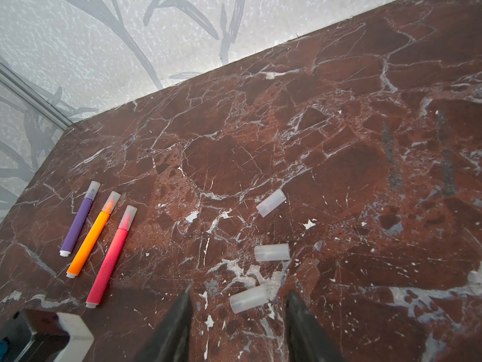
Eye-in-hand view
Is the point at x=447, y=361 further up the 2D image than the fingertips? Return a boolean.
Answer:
false
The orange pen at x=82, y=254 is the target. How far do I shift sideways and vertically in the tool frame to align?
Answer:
left by 23.8 cm, down by 14.5 cm
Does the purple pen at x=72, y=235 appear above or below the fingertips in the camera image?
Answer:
above
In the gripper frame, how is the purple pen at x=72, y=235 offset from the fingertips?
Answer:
left by 28.3 cm, down by 14.4 cm, forward by 20.9 cm
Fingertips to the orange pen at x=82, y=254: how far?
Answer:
around 32.6 cm
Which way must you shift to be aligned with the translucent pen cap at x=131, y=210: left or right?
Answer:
left
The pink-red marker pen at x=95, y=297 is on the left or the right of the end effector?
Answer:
left
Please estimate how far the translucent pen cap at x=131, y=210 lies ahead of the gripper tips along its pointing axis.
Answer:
around 21.1 cm
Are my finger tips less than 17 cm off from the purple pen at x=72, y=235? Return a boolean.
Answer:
false
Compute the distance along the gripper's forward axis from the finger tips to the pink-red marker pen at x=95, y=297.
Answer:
around 11.1 cm
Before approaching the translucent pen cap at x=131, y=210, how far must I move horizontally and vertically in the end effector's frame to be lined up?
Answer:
left by 17.2 cm, down by 9.6 cm
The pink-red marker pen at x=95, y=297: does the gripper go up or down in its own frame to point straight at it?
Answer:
down
